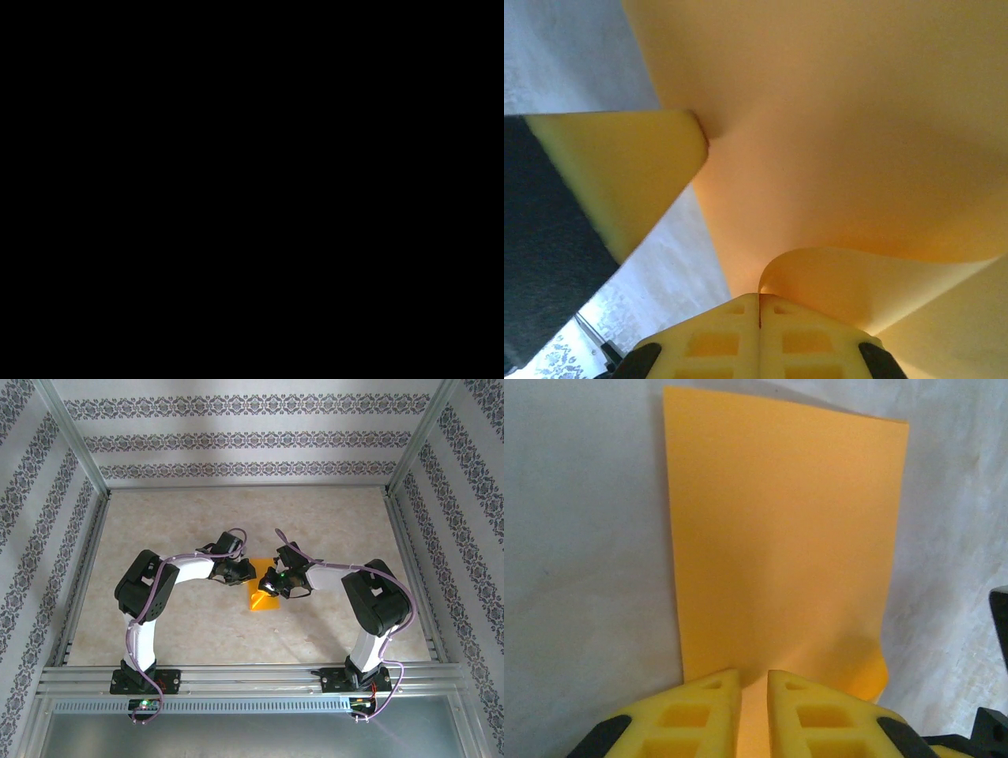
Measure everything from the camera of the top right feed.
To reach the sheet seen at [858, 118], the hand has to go right.
